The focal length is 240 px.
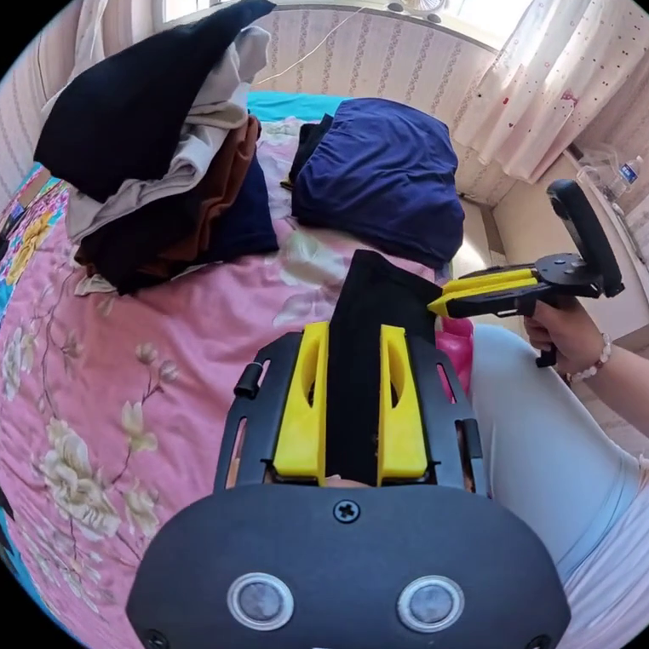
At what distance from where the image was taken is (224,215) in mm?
272

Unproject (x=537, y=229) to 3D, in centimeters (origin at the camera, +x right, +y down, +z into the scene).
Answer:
(117.5, -54.4, 93.8)

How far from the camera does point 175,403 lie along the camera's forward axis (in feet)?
0.704

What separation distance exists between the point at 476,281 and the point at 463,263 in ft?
3.768

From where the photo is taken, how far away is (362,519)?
44 mm

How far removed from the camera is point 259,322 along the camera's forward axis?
0.256m

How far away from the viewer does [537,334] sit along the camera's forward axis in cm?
18.7

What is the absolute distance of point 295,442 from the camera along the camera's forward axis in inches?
2.72

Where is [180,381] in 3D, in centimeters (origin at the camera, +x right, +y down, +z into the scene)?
(-15.1, 5.7, 22.2)

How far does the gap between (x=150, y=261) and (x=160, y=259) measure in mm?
13

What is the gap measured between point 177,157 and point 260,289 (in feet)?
0.555

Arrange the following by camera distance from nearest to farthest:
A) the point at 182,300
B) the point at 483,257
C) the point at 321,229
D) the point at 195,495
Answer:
1. the point at 195,495
2. the point at 182,300
3. the point at 321,229
4. the point at 483,257

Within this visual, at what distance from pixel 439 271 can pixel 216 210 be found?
315 millimetres

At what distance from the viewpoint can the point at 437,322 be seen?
28.8 centimetres

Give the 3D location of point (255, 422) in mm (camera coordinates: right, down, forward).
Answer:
(-24, 32, 75)

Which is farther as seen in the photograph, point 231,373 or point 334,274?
point 334,274

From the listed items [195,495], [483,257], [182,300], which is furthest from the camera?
[483,257]

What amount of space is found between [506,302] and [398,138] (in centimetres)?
33.6

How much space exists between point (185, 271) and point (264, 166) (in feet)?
0.807

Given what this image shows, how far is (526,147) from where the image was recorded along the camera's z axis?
699 mm

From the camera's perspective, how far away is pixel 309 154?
1.099 feet

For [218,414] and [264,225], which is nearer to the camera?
[218,414]
